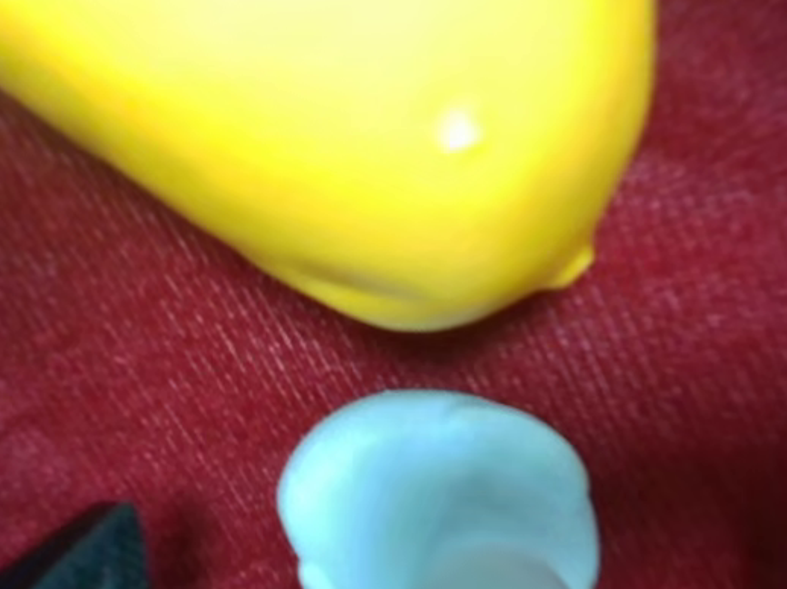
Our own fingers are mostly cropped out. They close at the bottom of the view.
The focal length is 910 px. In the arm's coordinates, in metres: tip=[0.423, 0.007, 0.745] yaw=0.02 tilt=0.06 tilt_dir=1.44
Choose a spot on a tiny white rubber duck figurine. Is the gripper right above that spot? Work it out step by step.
Tiny white rubber duck figurine: pixel (435, 509)
Where the gripper would land: (483, 562)
Offset right in the image ≈ -0.006 m
Offset up in the image ≈ 0.002 m
Image right, in the arm's axes = (cos(yaw), sin(yaw)) = (cos(0.02), sin(0.02)) = (1.000, 0.020)
Image up, in the arm's axes = (-sin(yaw), cos(yaw)) = (-0.020, 1.000)
Move = offset right × image right + offset up × image up = -0.006 × (1.000, 0.020) + 0.002 × (-0.020, 1.000) = (-0.006, 0.002) m
New position = tip + move = (0.423, 0.007) + (-0.006, 0.002) = (0.417, 0.009) m
Length of the move = √((-0.006)² + 0.002²) = 0.006 m
Lined up (within 0.02 m)? 0.006 < 0.02, so yes
